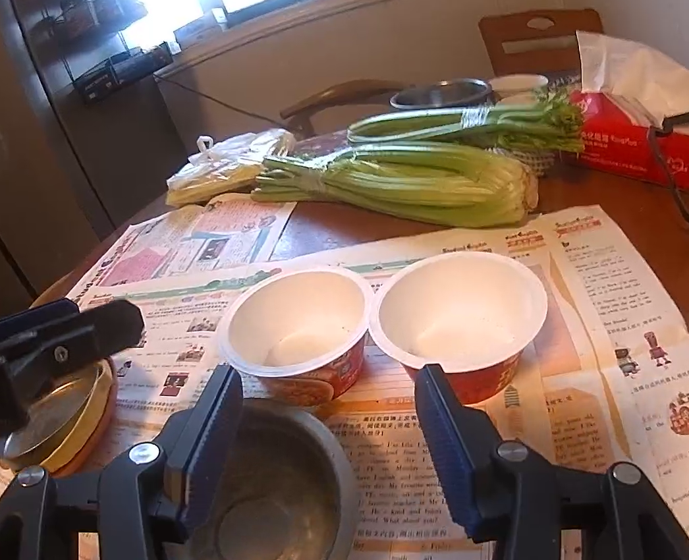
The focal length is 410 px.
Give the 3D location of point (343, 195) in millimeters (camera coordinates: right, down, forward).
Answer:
(-1, -99, 467)

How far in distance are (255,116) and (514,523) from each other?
152.3 centimetres

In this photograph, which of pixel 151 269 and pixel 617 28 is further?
pixel 617 28

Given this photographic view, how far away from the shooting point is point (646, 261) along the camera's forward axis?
0.271 meters

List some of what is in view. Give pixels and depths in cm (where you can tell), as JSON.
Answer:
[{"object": "steel bowl", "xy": [271, 514], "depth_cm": 20.8}, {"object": "red tissue box", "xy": [633, 138], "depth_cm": 32.8}, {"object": "yellow plate", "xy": [63, 421]}]

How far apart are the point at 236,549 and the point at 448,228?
334mm

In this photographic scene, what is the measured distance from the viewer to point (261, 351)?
298 millimetres

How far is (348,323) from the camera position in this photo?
0.997 feet

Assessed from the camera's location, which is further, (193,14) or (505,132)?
(193,14)

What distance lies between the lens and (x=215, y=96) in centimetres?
133.8

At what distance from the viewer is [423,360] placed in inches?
8.02

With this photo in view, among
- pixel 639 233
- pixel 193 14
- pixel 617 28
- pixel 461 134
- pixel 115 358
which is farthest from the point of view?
pixel 193 14

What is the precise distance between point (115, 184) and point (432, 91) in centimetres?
91.9

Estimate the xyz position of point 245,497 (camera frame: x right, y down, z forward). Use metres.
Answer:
(-0.060, 0.135, 0.220)

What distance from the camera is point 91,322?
12.1cm

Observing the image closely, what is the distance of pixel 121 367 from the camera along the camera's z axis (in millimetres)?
359

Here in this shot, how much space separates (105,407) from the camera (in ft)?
0.907

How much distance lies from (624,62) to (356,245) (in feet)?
1.205
